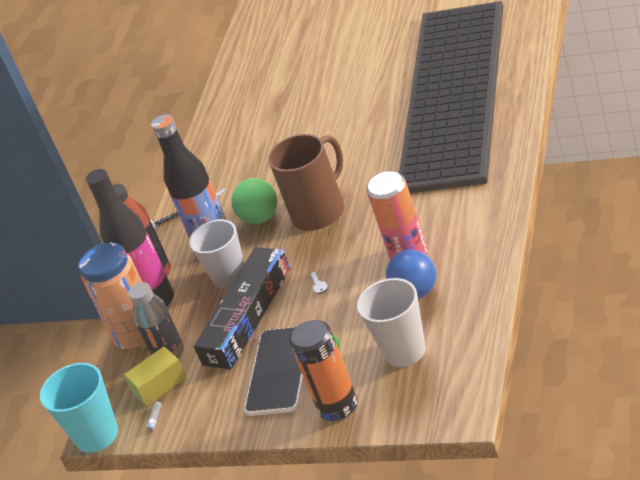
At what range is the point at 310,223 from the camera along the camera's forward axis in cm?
242.1

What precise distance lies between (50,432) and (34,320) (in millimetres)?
362

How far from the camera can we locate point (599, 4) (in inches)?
135.79

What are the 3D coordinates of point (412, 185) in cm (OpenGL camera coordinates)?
(13.1, 7.7, -241.9)

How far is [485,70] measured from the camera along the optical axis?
2570 mm

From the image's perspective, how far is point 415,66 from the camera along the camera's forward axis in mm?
2635

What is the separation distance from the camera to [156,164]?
4177 mm

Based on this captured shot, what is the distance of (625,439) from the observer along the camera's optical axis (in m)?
3.118

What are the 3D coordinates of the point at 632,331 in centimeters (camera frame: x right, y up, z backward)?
(60.8, -17.8, -331.5)

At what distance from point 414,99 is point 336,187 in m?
0.237

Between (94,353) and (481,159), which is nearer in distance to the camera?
(481,159)

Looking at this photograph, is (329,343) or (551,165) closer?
(329,343)

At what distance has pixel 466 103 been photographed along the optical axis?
252.2 centimetres

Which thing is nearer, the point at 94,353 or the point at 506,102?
the point at 506,102

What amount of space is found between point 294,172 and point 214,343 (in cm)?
27.6

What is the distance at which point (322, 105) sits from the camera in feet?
8.696

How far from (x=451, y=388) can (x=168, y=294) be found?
1.557 feet
